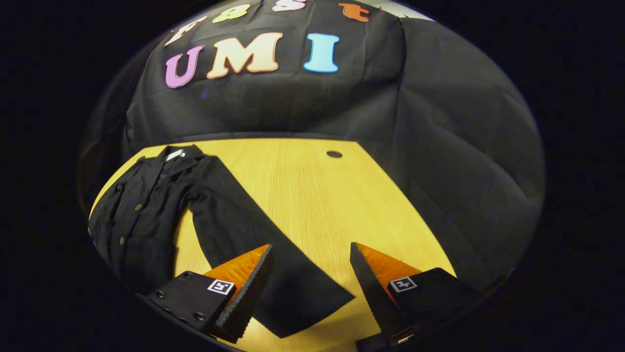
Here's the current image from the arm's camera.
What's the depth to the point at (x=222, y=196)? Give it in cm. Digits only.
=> 30.6
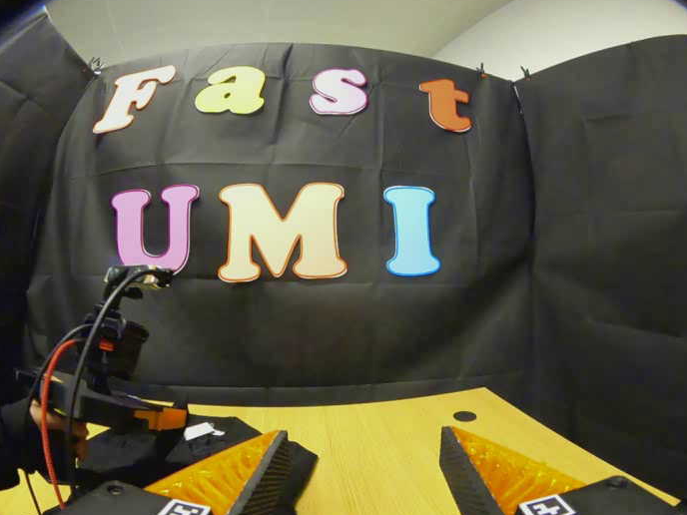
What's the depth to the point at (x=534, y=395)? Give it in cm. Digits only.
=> 94.1
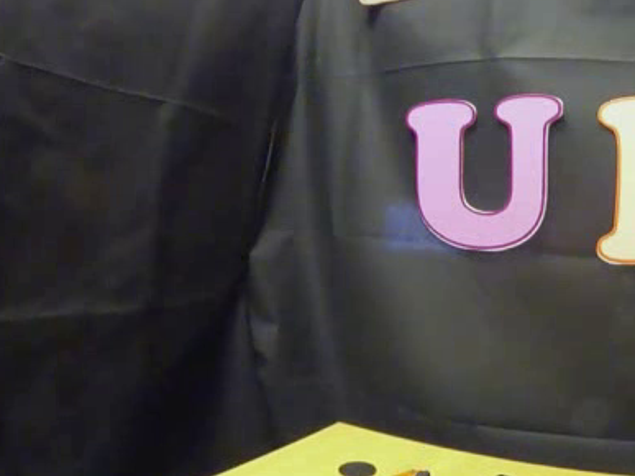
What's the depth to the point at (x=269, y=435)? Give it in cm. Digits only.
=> 112.2
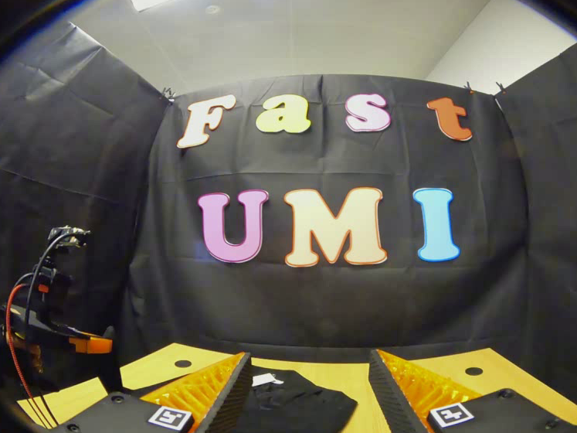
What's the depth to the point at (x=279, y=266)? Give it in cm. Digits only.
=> 90.1
